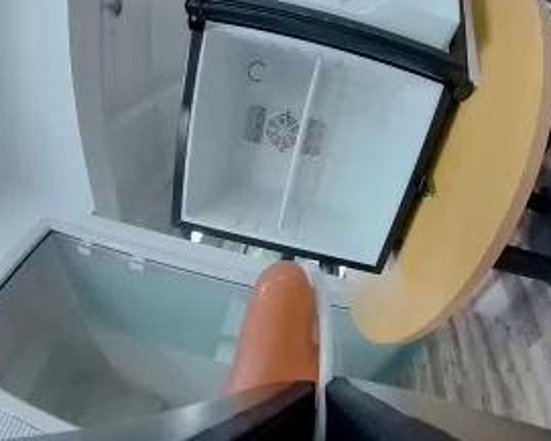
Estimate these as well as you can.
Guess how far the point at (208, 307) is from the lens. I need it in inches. The point at (208, 307) sits about 74.2 inches away.
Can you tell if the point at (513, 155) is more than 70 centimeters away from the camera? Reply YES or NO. NO.
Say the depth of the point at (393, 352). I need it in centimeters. Maybe 181.4 centimeters.
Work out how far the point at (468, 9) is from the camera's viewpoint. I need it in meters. It's roughly 0.447 meters from the lens.
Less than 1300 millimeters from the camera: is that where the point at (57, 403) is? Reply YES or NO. NO.
